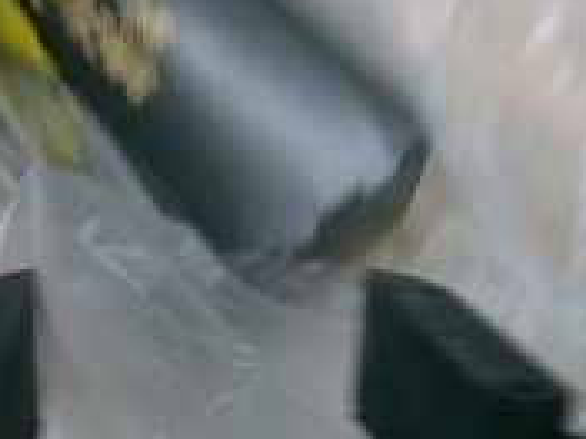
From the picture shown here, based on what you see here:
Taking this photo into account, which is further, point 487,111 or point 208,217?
point 487,111

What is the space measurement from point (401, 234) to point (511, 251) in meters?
0.027

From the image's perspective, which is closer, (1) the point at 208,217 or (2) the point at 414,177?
(1) the point at 208,217

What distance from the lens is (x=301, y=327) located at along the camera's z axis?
18.8cm

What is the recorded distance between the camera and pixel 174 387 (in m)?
0.184

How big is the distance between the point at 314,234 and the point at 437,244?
0.054 meters

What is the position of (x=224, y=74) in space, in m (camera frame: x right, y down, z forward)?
(-0.016, -0.032, 0.163)

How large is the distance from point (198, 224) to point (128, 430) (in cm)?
6.3

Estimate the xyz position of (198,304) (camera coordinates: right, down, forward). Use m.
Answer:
(-0.025, 0.022, 0.187)

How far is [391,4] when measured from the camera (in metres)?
0.230

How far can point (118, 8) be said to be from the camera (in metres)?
0.168

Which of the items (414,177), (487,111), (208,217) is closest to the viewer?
(208,217)

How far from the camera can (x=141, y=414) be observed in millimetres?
180

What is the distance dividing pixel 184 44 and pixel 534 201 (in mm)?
101

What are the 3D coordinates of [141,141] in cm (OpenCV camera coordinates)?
(-3.3, -1.7, 15.7)

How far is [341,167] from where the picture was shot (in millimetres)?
157

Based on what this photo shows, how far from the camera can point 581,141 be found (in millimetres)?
213

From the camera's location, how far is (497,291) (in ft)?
0.643

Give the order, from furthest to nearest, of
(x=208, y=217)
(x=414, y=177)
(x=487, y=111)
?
(x=487, y=111) → (x=414, y=177) → (x=208, y=217)

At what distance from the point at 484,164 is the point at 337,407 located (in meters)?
0.077

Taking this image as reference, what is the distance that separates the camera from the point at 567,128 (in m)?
0.215

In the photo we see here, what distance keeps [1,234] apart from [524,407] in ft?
0.521
